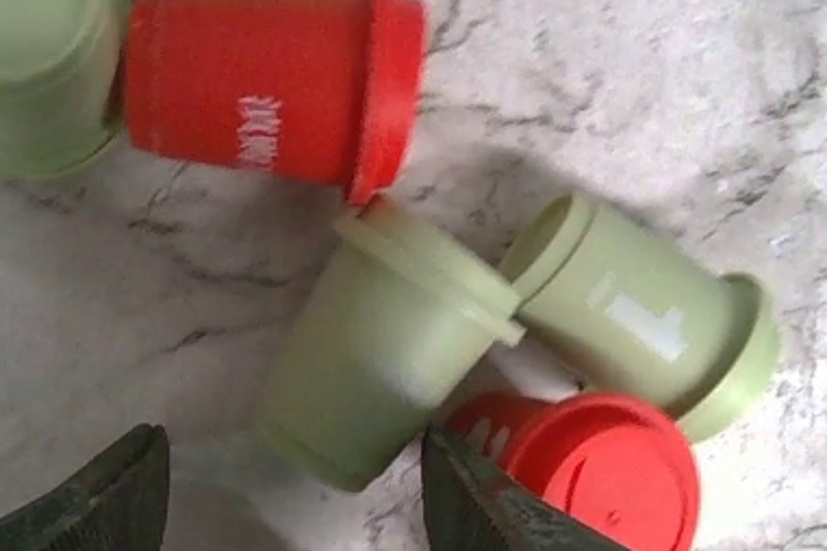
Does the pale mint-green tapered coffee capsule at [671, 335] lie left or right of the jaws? right
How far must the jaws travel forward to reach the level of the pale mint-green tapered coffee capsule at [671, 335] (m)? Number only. 0.008
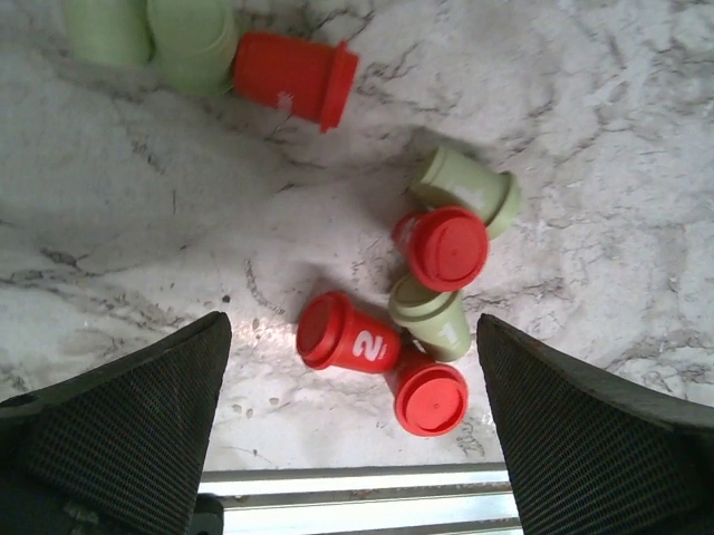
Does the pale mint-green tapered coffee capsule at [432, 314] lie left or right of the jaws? right
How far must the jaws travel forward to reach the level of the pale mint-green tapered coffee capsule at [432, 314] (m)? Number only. 0.026
